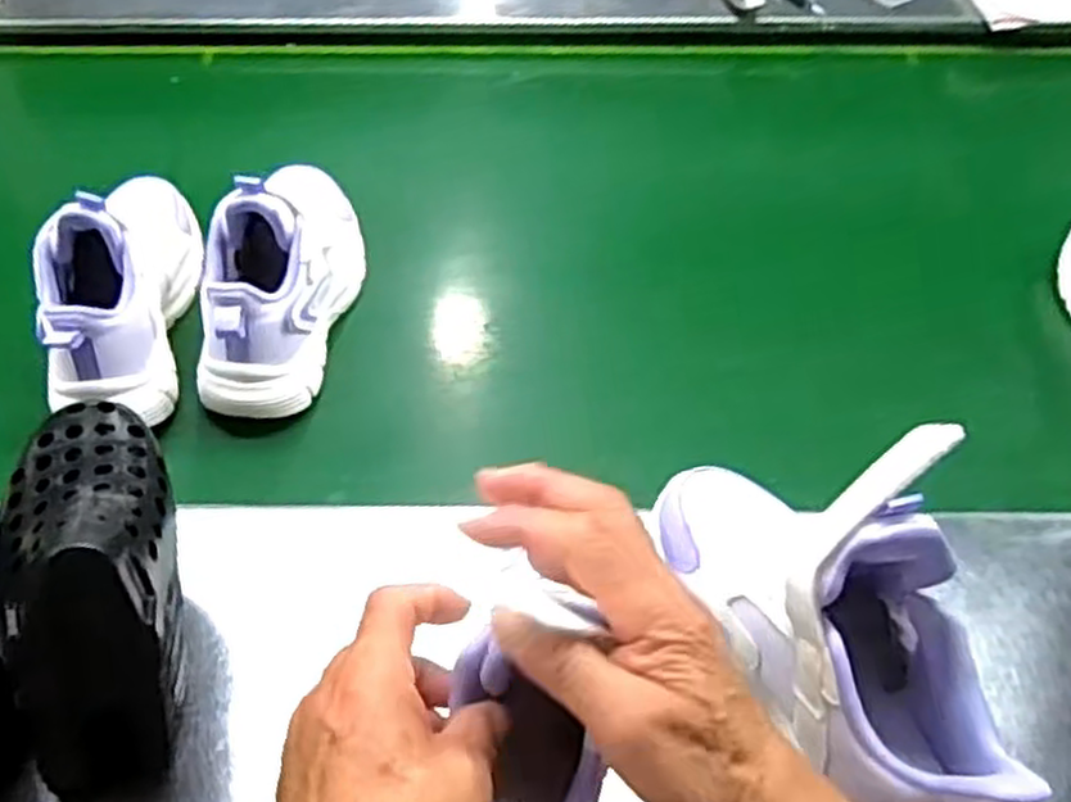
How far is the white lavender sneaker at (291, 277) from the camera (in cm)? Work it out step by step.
Edge pixels: (297, 165), (265, 422)
True size across the line of sight ≈ 17.6 cm
Apparent size = sqrt((297 - 265)^2 + (422 - 165)^2) = 259 px
Focal length ≈ 950 px
Depth = focal length * true size / apparent size = 950 * 17.6 / 259 = 64.6 cm
